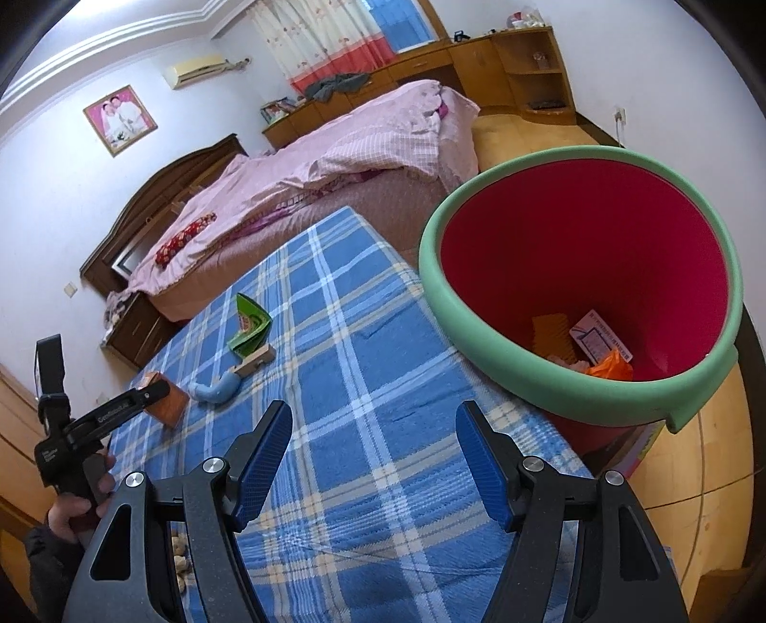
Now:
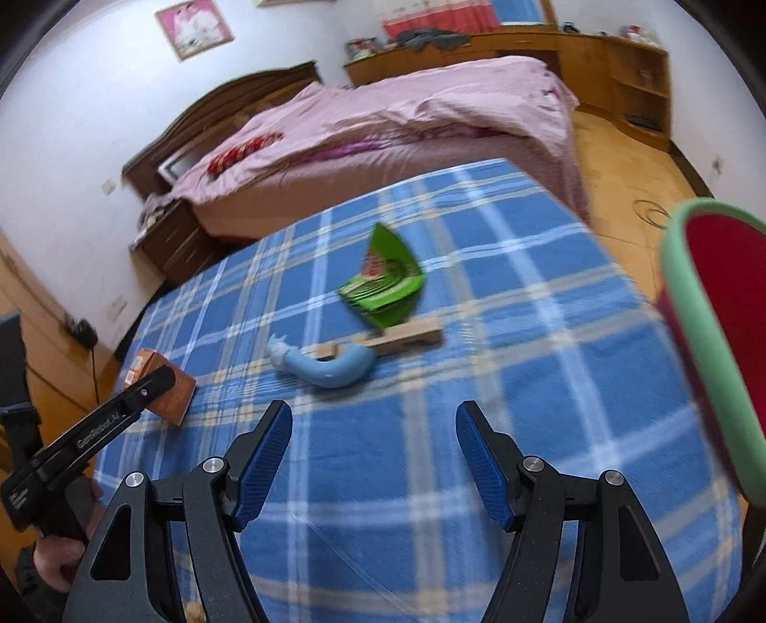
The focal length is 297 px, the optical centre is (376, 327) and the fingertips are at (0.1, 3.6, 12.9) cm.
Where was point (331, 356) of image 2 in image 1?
[218, 383]
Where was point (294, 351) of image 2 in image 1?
[201, 387]
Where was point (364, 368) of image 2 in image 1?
[233, 386]
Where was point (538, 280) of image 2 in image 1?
[335, 299]
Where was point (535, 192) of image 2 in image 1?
[356, 229]
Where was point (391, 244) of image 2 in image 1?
[248, 306]
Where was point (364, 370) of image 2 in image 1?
[234, 387]
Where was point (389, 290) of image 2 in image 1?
[248, 335]
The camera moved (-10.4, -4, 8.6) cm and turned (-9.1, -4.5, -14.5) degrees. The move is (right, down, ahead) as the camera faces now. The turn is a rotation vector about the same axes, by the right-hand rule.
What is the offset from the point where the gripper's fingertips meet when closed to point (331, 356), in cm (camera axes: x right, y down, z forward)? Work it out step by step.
In image 1: (218, 383)
Lens distortion: too large to triangulate
Estimated depth ≈ 17.1 cm
Right of the camera = (x − centre x) × depth ÷ focal length = (331 − 376) × 17.1 ÷ 297 = -2.6 cm
Down from the camera = (y − centre y) × depth ÷ focal length = (356 − 327) × 17.1 ÷ 297 = 1.7 cm
From the fingertips = (right, down, depth) − fingertips = (-2.6, 1.7, 17.1) − (0.1, 3.6, 12.9) = (-2.7, -1.9, 4.2) cm
Is that point where the fingertips would close? no
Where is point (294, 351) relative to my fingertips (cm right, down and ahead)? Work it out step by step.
In image 1: (201, 387)
Lens distortion: too large to triangulate
Estimated depth ≈ 17.2 cm
Right of the camera ≈ -4.9 cm
Down from the camera ≈ 1.4 cm
From the fingertips = (right, down, depth) − fingertips = (-4.9, 1.4, 17.2) − (0.1, 3.6, 12.9) = (-5.0, -2.2, 4.3) cm
Is that point where the fingertips would close? no
